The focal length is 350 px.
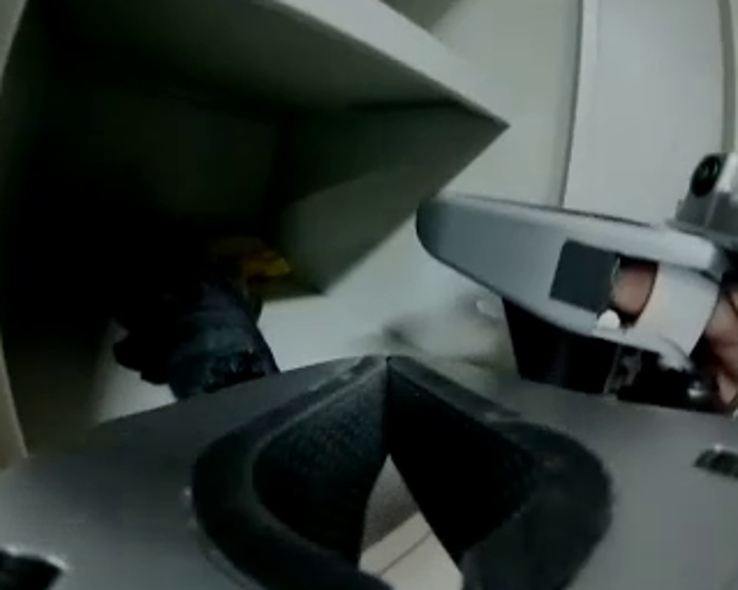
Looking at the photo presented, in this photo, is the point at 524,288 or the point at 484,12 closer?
the point at 524,288

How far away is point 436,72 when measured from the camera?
0.479ft

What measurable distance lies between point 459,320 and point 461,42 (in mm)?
227

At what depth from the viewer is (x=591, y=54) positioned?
0.498 ft

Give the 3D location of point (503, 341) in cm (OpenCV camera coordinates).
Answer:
(9.5, 3.6, 24.8)

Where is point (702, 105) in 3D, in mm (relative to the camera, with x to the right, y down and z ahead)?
(198, -96, 134)

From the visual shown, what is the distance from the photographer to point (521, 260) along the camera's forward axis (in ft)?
0.352

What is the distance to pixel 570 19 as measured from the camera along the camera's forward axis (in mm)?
164

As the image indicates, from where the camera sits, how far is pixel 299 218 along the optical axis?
407mm

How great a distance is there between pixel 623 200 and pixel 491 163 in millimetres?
95

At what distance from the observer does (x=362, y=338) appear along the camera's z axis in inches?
12.81

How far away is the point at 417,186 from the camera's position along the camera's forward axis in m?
0.280

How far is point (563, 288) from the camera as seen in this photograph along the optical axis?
102 mm

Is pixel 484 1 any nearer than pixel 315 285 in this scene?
Yes

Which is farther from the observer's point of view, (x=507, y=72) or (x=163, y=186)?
(x=163, y=186)

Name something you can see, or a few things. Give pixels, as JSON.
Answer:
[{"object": "umbrella", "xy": [193, 336]}]

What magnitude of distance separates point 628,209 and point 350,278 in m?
0.250

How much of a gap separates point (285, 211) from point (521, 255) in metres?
0.369
